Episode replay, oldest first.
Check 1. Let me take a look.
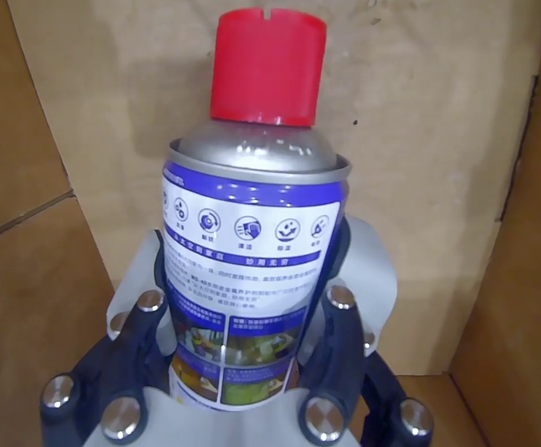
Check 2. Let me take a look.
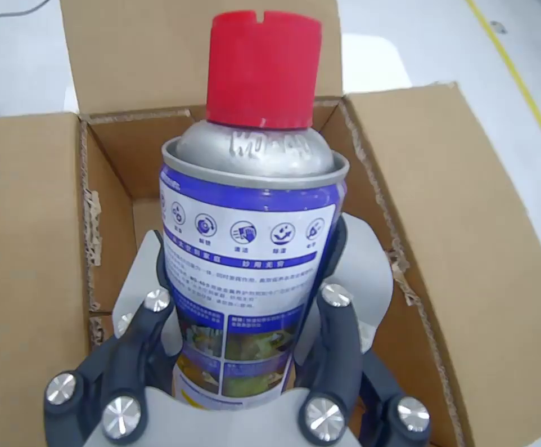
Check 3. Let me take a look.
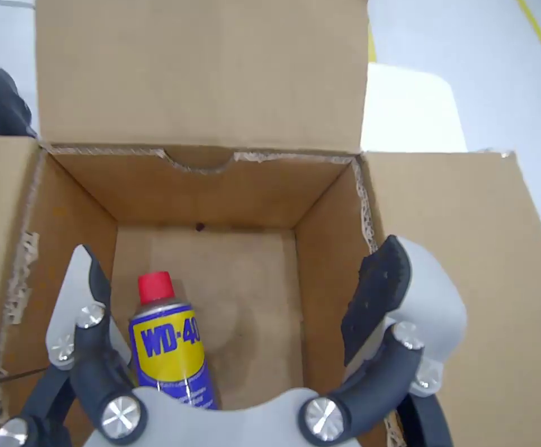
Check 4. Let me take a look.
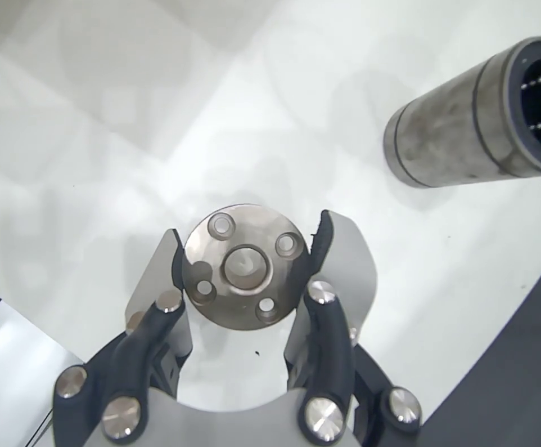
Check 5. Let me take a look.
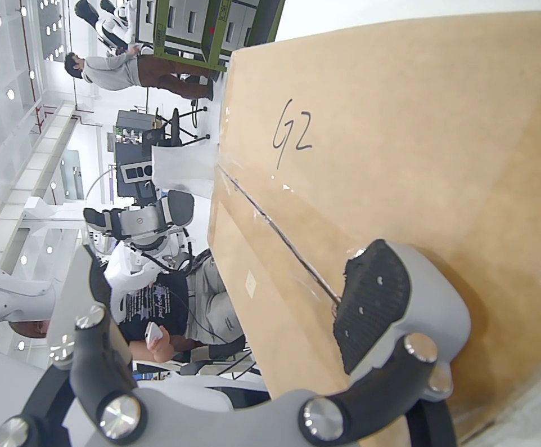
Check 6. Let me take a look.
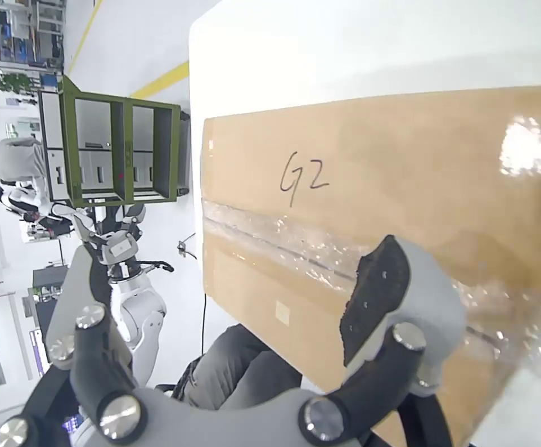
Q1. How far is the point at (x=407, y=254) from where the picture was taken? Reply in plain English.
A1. In this image, the depth of the point at (x=407, y=254) is roughly 8.6 centimetres.

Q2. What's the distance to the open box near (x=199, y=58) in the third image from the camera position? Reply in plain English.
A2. The depth of the open box near (x=199, y=58) in the third image is 17.5 centimetres.

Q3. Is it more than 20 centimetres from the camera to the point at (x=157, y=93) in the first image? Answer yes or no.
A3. no

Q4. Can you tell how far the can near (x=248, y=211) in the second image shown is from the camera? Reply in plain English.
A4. The depth at the can near (x=248, y=211) in the second image shown is 7.4 centimetres.

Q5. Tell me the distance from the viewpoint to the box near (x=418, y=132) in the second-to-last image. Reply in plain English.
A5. The box near (x=418, y=132) in the second-to-last image lies at roughly 10.1 centimetres from the camera.

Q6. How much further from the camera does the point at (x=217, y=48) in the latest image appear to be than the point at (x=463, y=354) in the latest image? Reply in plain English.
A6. The additional distance from the camera to the point at (x=217, y=48) in the latest image, beyond the point at (x=463, y=354) in the latest image, is 39.2 centimetres.

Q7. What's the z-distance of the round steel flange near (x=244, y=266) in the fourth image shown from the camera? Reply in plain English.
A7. The camera sees the round steel flange near (x=244, y=266) in the fourth image shown at a depth of 10.9 centimetres.

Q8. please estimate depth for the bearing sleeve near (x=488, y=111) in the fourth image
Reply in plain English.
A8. The image puts the bearing sleeve near (x=488, y=111) in the fourth image at a depth of 10.3 centimetres.

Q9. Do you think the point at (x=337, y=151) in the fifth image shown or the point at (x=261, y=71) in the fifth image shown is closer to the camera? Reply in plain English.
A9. Comparing the point at (x=337, y=151) in the fifth image shown and the point at (x=261, y=71) in the fifth image shown, the smaller distance from the camera belongs to the point at (x=337, y=151) in the fifth image shown.

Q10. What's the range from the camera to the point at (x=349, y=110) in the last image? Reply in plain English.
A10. The depth of the point at (x=349, y=110) in the last image is 19.4 centimetres.

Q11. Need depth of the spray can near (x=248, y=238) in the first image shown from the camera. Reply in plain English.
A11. The camera is separated from the spray can near (x=248, y=238) in the first image shown by 7.3 centimetres.

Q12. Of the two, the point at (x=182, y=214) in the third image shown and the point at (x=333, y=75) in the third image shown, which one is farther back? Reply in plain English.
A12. Between the point at (x=182, y=214) in the third image shown and the point at (x=333, y=75) in the third image shown, the greater distance from the camera belongs to the point at (x=182, y=214) in the third image shown.

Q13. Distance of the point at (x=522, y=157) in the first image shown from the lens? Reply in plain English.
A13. Measured from the camera, the point at (x=522, y=157) in the first image shown is 12.5 centimetres away.

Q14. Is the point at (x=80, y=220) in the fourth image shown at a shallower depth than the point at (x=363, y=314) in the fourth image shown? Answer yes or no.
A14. no

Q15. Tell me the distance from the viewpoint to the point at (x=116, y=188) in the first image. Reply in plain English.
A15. The z-distance from the camera to the point at (x=116, y=188) in the first image is 13.4 centimetres.

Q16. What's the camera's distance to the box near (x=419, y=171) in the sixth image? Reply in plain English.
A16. The range from the camera to the box near (x=419, y=171) in the sixth image is 16.6 centimetres.

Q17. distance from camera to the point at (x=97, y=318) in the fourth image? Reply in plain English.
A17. The distance between the lens and the point at (x=97, y=318) in the fourth image is 13.7 centimetres.

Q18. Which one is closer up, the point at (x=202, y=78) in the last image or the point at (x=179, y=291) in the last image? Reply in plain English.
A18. Of the point at (x=202, y=78) in the last image and the point at (x=179, y=291) in the last image, the one in front from the camera's view is the point at (x=202, y=78) in the last image.

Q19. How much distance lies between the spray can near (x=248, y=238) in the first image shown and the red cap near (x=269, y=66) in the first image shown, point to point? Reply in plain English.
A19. The distance from the spray can near (x=248, y=238) in the first image shown to the red cap near (x=269, y=66) in the first image shown is 4.6 centimetres.

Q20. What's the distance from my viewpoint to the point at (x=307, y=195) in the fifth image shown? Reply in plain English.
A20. The camera sees the point at (x=307, y=195) in the fifth image shown at a depth of 15.7 centimetres.

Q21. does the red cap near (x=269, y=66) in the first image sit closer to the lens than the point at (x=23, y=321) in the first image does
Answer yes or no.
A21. yes

